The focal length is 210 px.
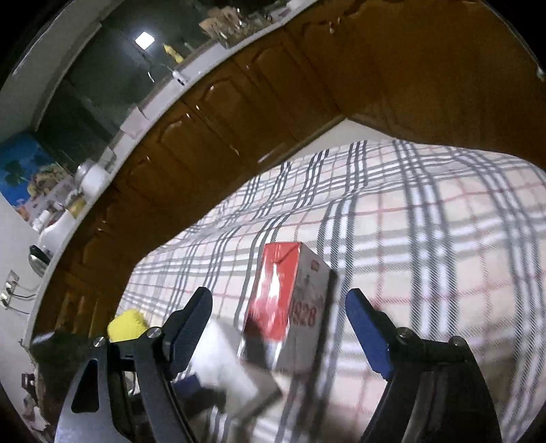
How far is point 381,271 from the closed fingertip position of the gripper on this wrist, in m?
0.072

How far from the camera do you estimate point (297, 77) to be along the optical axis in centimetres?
93.6

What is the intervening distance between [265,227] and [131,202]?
52.21 inches

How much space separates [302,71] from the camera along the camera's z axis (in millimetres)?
916

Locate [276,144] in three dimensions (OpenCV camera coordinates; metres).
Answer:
(-0.007, -0.533, 1.186)

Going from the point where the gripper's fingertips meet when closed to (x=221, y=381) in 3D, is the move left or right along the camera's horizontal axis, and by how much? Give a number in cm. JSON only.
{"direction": "left", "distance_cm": 4.3}

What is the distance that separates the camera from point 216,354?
13.8cm

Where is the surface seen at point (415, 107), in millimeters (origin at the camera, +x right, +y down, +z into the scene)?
(501, -458, 538)

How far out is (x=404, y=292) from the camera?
0.115 m

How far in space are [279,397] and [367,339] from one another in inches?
3.73

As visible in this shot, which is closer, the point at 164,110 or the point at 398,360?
the point at 398,360

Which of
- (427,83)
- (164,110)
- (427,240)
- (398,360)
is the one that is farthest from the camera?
(164,110)

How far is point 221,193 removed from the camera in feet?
4.231

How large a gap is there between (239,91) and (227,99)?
78 millimetres

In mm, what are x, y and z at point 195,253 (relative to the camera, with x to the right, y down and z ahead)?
(-125, 30, 300)

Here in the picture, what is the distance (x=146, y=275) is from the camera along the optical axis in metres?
0.389

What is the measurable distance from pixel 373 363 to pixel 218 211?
45.3 cm

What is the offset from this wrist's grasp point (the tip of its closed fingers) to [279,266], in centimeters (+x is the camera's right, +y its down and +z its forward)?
(0.0, -1.6, 0.2)

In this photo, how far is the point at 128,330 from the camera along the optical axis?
9.70 inches

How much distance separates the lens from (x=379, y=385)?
91 mm

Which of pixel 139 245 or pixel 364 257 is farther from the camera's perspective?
pixel 139 245

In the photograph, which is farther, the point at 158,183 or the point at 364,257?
the point at 158,183

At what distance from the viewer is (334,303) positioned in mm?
142

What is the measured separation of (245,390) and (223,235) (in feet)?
0.671

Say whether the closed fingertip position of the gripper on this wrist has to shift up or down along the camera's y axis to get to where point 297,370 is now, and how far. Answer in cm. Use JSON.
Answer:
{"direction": "down", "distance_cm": 4.6}

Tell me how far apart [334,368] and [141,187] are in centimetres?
138.6

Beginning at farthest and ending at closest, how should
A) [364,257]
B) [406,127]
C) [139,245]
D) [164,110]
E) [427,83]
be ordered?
1. [139,245]
2. [164,110]
3. [406,127]
4. [427,83]
5. [364,257]
